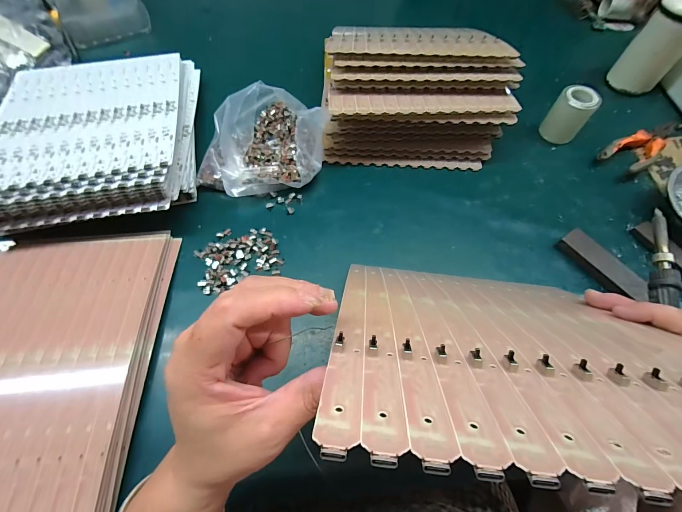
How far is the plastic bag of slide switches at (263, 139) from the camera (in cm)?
42.2
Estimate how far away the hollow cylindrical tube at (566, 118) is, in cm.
45.8
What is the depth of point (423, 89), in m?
0.379
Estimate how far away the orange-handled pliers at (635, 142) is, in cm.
45.6
